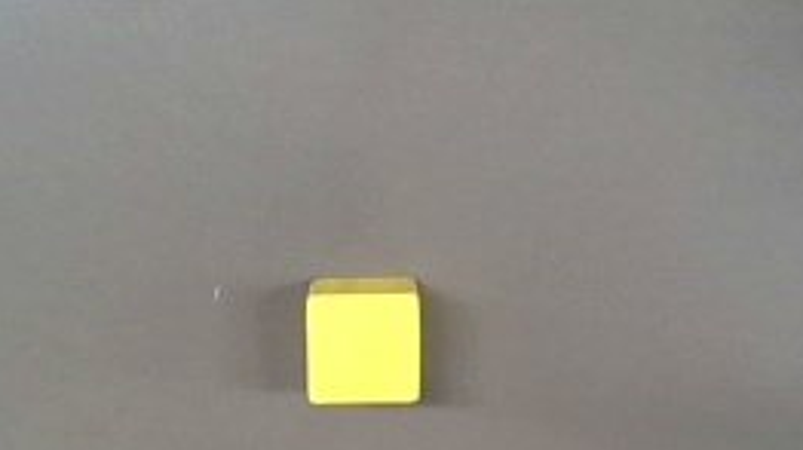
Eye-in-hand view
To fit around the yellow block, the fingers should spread 0.05 m.
